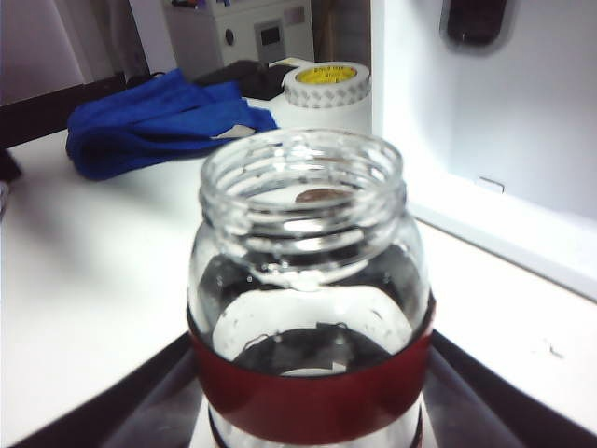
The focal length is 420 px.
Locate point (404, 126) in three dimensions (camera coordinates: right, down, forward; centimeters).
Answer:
(6.8, -6.5, 28.8)

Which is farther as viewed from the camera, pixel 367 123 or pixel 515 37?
pixel 367 123

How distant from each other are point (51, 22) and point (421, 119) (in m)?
3.347

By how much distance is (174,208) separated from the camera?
14.15 inches

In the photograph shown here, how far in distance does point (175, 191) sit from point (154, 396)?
32.6cm

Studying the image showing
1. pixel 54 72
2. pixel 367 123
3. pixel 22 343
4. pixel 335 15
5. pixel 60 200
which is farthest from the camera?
pixel 54 72

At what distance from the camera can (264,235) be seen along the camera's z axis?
0.082 meters

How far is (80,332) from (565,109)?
302 mm

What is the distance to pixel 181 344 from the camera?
3.66 inches

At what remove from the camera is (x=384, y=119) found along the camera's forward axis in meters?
0.282

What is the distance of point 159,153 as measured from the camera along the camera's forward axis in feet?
1.426

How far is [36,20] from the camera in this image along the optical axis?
2.781 metres

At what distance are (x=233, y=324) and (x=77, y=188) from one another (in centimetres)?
39.1

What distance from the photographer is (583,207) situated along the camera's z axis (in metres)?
0.248

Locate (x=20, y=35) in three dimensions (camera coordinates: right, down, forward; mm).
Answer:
(-1856, -1223, 2765)

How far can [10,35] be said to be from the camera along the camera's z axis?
273.3 cm

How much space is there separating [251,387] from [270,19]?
1.701 meters

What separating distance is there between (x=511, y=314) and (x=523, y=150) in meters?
0.100

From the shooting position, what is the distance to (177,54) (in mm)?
1803

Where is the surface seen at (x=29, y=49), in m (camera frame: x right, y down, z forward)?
(-1.830, -1.160, 2.827)

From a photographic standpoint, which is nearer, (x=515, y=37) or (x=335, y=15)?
(x=515, y=37)

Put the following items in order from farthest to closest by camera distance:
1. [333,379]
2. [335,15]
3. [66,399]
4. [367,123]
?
[335,15], [367,123], [66,399], [333,379]

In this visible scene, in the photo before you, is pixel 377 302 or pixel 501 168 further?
pixel 501 168
